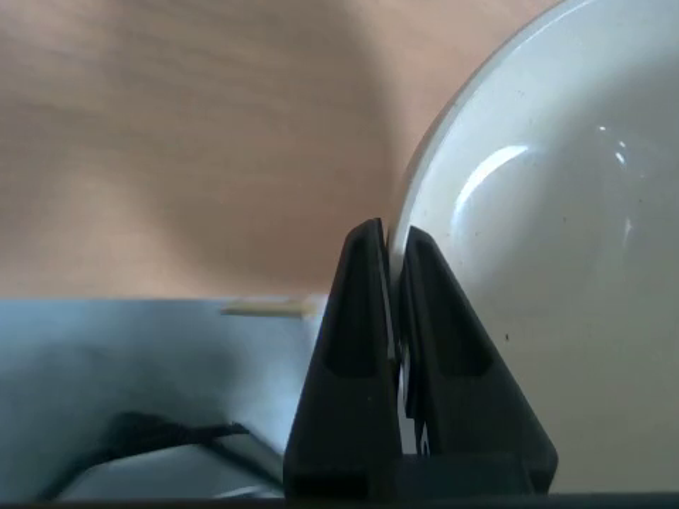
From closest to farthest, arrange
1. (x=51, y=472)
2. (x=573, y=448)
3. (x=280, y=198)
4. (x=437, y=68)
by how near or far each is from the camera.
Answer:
(x=573, y=448), (x=280, y=198), (x=437, y=68), (x=51, y=472)

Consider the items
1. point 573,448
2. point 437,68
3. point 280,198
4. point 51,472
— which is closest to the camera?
point 573,448

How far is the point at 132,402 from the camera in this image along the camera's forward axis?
867 millimetres

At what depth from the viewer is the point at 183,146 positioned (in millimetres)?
166

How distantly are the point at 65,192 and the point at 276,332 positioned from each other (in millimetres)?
921

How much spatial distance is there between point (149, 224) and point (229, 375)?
87.9 cm

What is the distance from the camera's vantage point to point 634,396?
15.1 centimetres

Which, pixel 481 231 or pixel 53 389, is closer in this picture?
pixel 481 231

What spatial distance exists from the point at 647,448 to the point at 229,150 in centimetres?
17.7

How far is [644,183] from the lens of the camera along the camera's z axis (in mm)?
155

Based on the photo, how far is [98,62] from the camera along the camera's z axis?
0.15 meters

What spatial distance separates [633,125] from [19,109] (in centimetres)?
18.9

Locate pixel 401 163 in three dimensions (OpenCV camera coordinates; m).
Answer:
(0.031, -0.046, 0.231)

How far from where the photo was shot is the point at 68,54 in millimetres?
148

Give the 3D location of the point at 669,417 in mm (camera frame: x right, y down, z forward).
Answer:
(109, 54, 146)

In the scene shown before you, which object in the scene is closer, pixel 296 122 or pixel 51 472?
pixel 296 122

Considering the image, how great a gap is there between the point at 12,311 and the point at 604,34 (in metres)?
0.89

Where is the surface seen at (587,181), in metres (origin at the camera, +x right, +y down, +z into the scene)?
(0.085, -0.025, 0.155)

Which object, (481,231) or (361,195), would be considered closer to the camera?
(481,231)

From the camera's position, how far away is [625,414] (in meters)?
0.15

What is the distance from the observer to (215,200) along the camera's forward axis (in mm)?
170

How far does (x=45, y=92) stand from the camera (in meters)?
0.14

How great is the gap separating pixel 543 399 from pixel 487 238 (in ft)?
0.19
